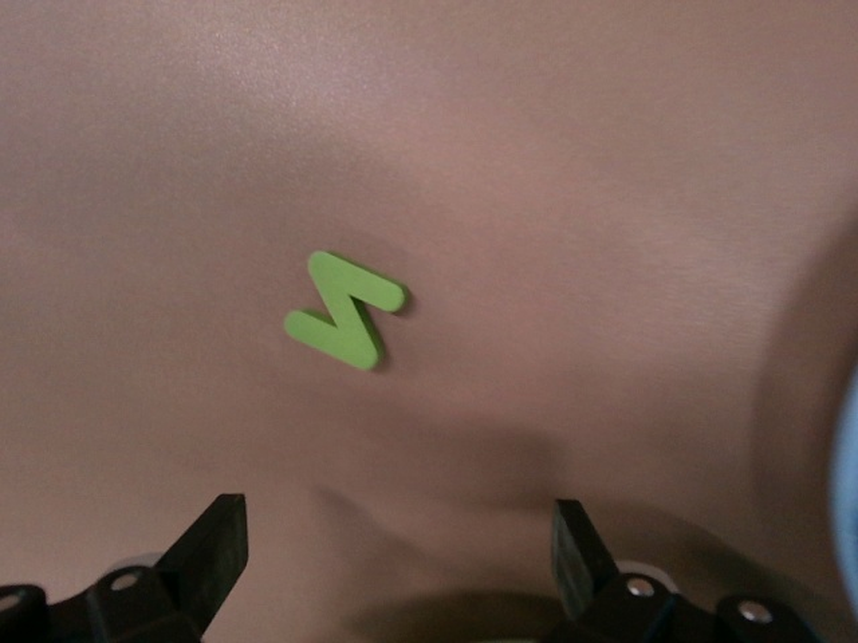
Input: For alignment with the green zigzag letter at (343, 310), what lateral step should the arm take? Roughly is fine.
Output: 2 centimeters left
